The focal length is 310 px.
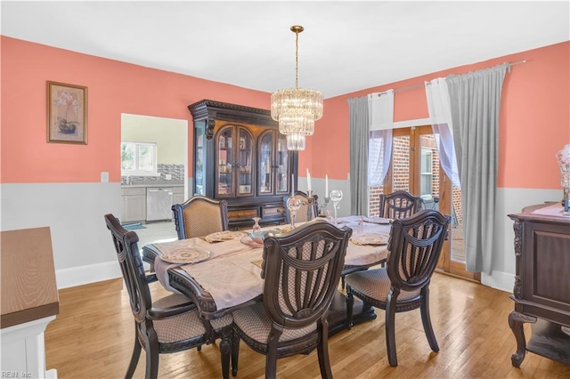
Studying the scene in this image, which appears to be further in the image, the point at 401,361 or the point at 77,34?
the point at 77,34

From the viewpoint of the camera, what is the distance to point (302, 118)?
2756 millimetres

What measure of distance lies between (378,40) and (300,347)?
272 centimetres

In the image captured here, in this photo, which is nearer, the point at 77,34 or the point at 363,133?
the point at 77,34

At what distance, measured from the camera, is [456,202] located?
383 centimetres

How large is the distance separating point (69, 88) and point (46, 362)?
2.67 m

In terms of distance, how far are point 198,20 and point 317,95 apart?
3.88ft

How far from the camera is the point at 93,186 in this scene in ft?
11.5

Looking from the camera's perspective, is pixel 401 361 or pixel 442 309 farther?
pixel 442 309

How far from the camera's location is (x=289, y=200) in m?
2.36

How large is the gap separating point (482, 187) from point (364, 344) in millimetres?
2258

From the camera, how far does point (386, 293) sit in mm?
2150

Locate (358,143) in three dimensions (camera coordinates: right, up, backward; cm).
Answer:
(111, 70, -469)

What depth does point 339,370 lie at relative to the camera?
200 cm

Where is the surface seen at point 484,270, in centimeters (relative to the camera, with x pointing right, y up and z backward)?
(223, -90, -346)

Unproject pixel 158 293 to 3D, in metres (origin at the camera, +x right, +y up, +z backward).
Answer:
(-1.30, -1.07, -3.20)

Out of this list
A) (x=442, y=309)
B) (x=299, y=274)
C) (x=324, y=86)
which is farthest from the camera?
(x=324, y=86)

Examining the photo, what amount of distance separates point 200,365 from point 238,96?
11.9 ft

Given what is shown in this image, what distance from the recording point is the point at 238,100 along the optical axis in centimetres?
461

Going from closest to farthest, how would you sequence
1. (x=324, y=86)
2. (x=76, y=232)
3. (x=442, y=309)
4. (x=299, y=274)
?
(x=299, y=274) → (x=442, y=309) → (x=76, y=232) → (x=324, y=86)

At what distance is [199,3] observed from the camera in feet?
7.61

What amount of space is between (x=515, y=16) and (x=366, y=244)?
7.28ft

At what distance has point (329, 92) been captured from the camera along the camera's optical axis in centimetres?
493
